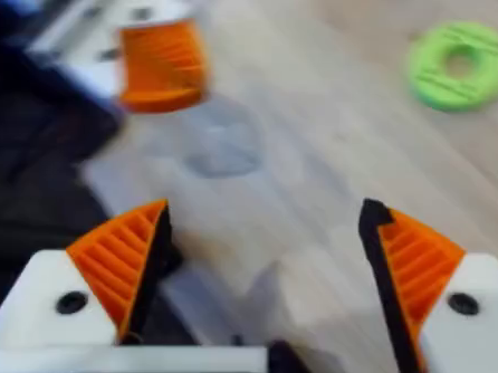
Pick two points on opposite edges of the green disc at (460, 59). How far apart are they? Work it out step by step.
Real size ≈ 8.9 cm
Edges: (460, 21), (460, 110)
Size in the image = 110 − 21 = 89 px
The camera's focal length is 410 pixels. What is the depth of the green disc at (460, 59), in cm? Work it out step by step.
Distance from the camera = focal length × real size / size in the image = 410 × 8.9 / 89 = 41.0 cm
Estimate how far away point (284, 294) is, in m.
0.41
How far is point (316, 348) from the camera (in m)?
0.39
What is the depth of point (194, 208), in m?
0.44
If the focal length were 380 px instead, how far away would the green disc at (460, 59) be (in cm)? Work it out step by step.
Distance from the camera = focal length × real size / size in the image = 380 × 8.9 / 89 = 38.0 cm
